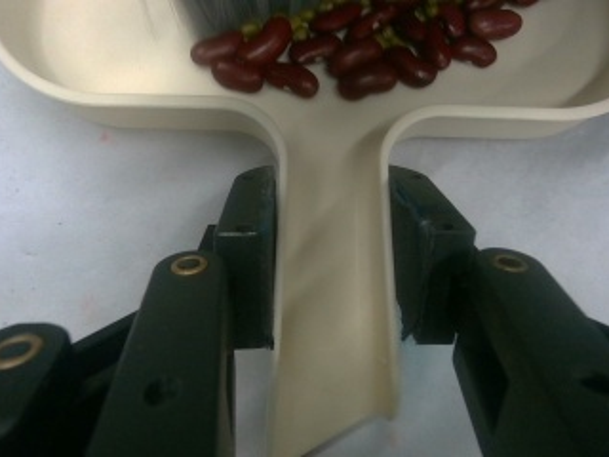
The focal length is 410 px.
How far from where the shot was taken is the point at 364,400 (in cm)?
9.4

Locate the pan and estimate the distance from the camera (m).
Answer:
(141,105), 0.089 m

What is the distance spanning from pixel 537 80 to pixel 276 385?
105 mm

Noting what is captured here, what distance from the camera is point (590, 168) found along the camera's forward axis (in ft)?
0.389

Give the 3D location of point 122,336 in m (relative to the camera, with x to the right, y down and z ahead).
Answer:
(-0.028, 0.017, 0.064)

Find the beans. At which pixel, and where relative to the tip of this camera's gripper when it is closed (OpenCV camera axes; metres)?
(351,52), offset (0.007, -0.042, 0.000)

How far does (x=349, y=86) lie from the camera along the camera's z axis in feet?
0.355

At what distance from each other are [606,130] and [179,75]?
4.88 inches

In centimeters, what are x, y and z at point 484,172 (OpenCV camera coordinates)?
(5.1, -1.6, 11.8)

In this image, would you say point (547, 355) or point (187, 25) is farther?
point (187, 25)

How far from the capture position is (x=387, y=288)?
9.5cm

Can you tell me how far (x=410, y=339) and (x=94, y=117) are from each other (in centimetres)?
9.4

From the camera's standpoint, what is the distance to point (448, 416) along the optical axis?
0.347ft

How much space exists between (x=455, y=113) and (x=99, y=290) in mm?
100

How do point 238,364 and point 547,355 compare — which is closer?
point 547,355

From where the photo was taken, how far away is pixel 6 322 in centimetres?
10.8

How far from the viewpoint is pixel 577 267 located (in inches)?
4.47

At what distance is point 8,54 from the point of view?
92mm
